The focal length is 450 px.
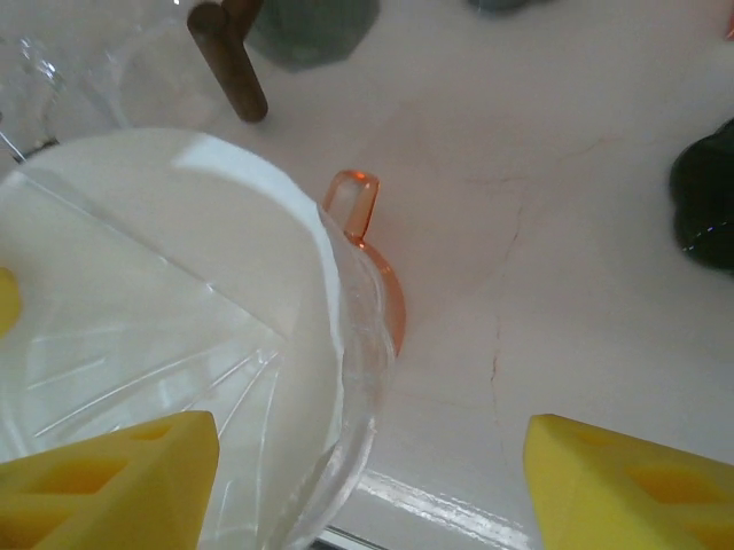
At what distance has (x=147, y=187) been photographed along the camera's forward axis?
0.109 m

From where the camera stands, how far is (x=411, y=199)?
0.888ft

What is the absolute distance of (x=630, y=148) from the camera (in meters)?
0.258

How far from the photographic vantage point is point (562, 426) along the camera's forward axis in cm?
8.3

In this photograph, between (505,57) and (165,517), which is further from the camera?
(505,57)

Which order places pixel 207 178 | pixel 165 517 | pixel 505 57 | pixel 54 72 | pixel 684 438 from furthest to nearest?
pixel 54 72 > pixel 505 57 > pixel 684 438 > pixel 207 178 > pixel 165 517

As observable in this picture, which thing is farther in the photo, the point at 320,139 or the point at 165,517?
the point at 320,139

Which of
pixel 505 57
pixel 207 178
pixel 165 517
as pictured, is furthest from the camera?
pixel 505 57

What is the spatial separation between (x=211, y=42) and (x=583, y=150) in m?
0.207

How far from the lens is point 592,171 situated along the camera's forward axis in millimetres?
259

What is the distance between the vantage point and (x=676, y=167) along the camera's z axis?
0.822 ft

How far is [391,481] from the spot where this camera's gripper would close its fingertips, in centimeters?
18.5

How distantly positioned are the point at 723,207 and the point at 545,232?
0.289 ft

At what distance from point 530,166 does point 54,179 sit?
0.236 metres

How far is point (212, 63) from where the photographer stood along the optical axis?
0.702 ft

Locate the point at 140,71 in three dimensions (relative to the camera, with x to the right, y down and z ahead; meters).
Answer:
(-0.151, -0.137, 0.301)

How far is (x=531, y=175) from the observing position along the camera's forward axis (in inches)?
10.36

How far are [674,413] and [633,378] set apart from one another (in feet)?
0.089

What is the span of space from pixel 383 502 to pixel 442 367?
0.277 feet

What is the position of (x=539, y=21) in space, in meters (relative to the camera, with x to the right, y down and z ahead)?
(0.106, -0.154, 0.270)

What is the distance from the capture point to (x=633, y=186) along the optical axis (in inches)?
10.06

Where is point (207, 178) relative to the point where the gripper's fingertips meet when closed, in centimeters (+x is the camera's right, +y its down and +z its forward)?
(-3.8, -5.6, 1.0)

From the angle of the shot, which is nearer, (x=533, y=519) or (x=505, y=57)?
(x=533, y=519)

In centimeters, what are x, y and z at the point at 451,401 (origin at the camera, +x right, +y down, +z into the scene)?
(4.9, 7.2, 25.8)

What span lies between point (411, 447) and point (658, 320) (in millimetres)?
156

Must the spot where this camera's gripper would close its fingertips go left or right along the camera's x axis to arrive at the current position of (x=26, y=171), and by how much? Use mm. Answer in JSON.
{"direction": "left", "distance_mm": 80}

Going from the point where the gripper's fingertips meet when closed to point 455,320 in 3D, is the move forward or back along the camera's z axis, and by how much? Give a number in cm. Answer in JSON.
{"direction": "forward", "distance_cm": 16.8}
